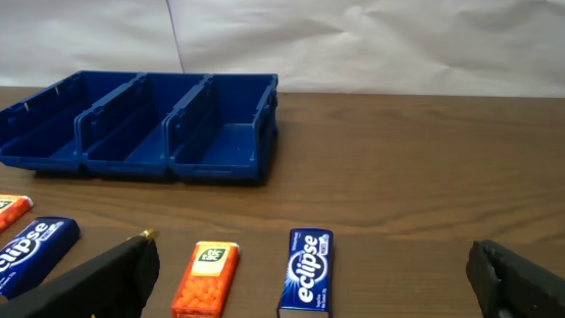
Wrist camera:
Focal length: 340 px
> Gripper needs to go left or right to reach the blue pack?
left
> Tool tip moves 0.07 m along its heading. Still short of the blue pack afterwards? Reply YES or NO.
YES
